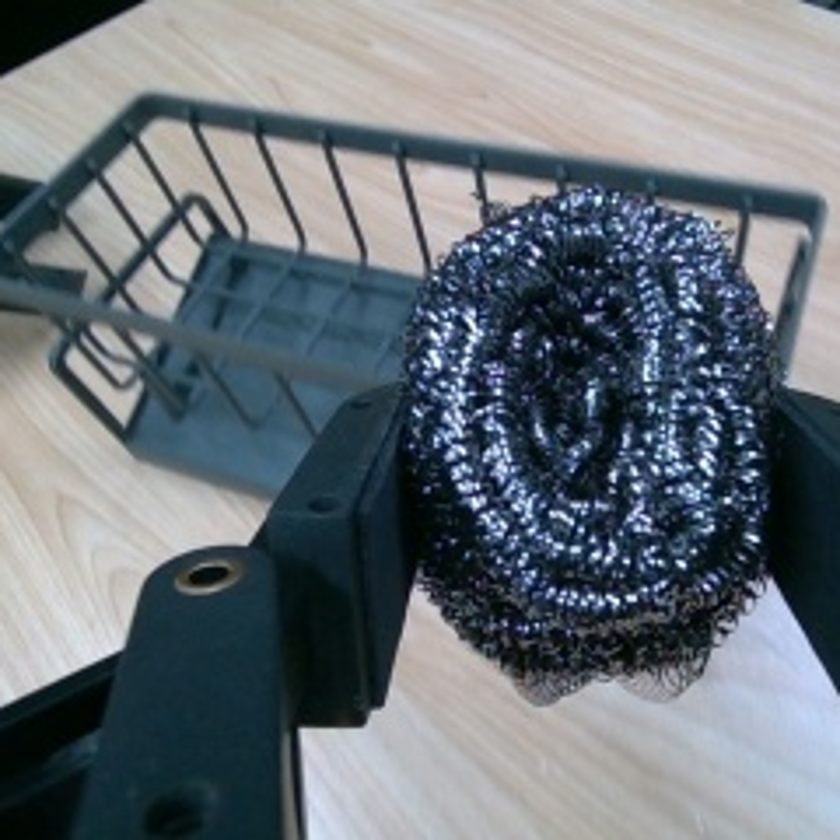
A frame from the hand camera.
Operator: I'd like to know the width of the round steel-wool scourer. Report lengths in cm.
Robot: 4 cm
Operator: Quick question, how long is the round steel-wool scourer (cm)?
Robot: 6 cm
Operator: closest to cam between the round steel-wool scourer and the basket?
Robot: the round steel-wool scourer
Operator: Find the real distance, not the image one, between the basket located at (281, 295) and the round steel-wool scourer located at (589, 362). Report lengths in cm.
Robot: 23 cm
